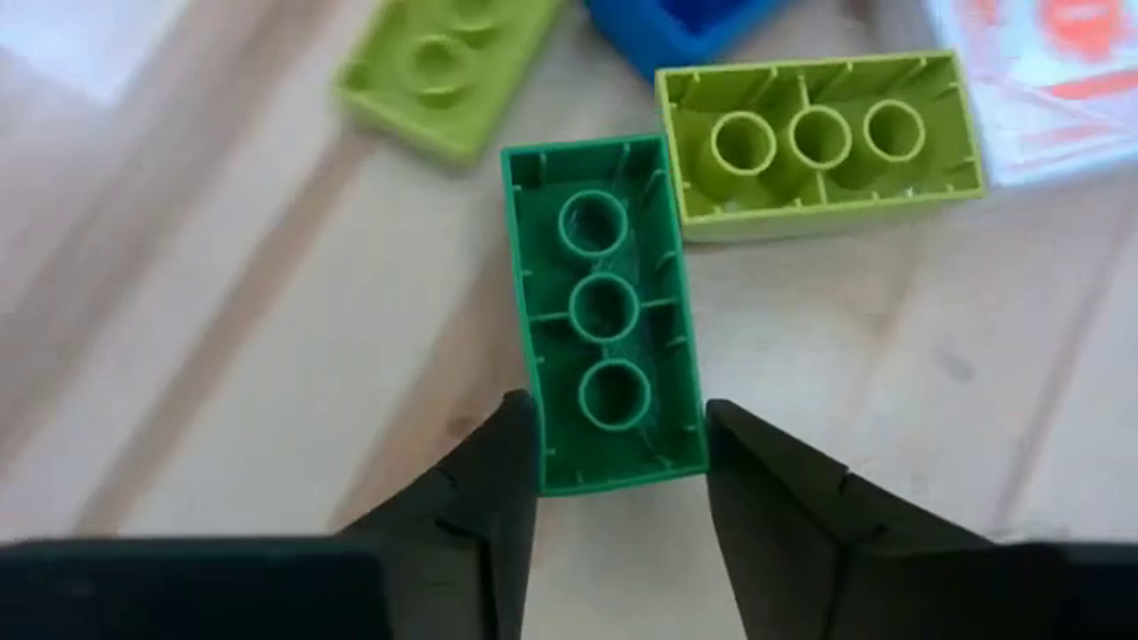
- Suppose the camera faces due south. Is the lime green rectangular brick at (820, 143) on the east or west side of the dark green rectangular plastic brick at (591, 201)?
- West
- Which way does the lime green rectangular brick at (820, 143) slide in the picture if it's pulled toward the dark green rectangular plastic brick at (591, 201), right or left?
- Left
